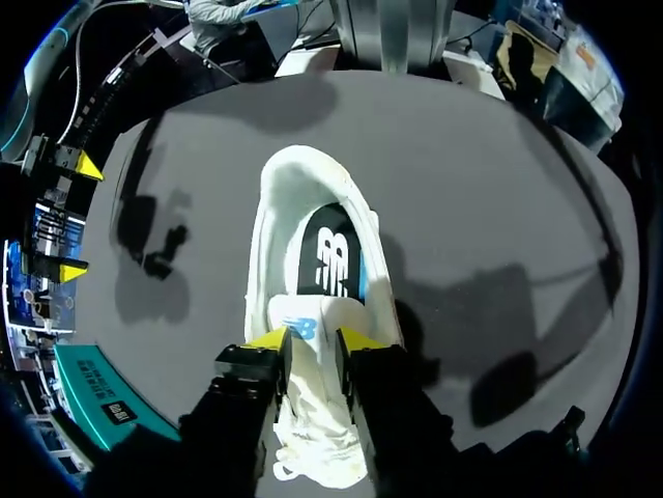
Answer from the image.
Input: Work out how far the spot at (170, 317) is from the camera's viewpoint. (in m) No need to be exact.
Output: 0.23
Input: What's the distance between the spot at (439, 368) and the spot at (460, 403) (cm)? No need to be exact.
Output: 6
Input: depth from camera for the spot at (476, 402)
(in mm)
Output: 147
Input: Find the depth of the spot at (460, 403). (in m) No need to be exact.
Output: 0.15
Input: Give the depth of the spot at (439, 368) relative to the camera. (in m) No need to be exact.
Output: 0.17
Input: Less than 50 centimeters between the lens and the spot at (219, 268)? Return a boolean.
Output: True
